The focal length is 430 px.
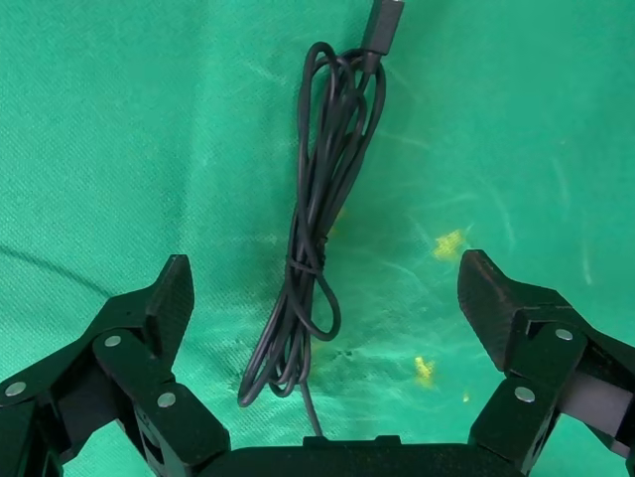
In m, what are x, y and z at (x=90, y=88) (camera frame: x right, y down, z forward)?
(-0.075, -0.049, 0.139)

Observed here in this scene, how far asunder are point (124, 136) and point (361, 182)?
8.6 centimetres

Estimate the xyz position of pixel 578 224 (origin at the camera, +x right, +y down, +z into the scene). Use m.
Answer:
(0.110, -0.006, 0.188)

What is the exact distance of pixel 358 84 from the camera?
0.510ft

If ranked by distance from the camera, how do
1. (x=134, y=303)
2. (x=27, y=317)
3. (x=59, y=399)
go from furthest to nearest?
(x=27, y=317) > (x=134, y=303) > (x=59, y=399)

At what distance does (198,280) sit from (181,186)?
0.114 feet

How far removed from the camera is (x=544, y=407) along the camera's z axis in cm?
7.9

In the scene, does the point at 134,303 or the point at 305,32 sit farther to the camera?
the point at 305,32

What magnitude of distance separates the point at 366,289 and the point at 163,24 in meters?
0.119

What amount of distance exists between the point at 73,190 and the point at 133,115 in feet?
0.107

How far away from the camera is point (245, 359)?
0.165m

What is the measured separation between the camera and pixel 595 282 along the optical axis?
19.4 cm

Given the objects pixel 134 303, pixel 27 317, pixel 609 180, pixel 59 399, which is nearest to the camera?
pixel 59 399

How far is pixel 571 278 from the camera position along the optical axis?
0.191 metres

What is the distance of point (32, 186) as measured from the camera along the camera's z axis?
140 millimetres

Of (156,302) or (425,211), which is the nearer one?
(156,302)

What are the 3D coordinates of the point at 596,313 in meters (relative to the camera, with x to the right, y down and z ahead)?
(0.124, 0.033, 0.197)

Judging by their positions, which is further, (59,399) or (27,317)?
(27,317)

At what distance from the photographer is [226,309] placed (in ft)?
0.528

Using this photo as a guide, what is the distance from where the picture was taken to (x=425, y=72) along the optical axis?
16.3 cm

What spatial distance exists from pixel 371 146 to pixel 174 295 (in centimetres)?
8.9

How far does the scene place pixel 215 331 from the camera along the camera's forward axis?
161 mm

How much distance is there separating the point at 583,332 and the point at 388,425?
102 mm
